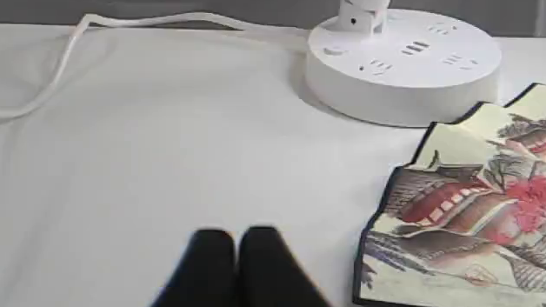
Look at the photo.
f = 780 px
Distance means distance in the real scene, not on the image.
The spot at pixel (108, 70) and the spot at pixel (254, 103) sit about 133 mm from each other.
Checking the spot at pixel (37, 252) against the spot at pixel (195, 50), the farther from the camera turns out to be the spot at pixel (195, 50).
Between the spot at pixel (103, 85) and the spot at pixel (322, 230), the one lying at greater depth is the spot at pixel (103, 85).
In the real scene, the spot at pixel (322, 230) and the spot at pixel (195, 50) are separated by 266 mm, point to point.
The spot at pixel (142, 127) is at a depth of 552 mm.
The estimated depth of the spot at pixel (108, 70) from the camera is 631 mm.
